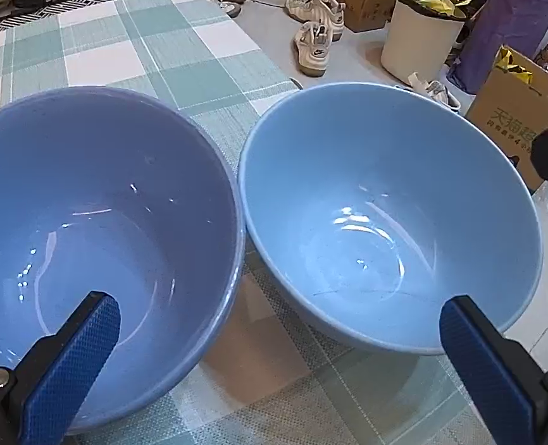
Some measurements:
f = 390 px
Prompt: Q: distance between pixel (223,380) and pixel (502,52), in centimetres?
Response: 131.6

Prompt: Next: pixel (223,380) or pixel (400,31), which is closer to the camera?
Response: pixel (223,380)

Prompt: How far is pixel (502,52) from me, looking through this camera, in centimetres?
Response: 105.0

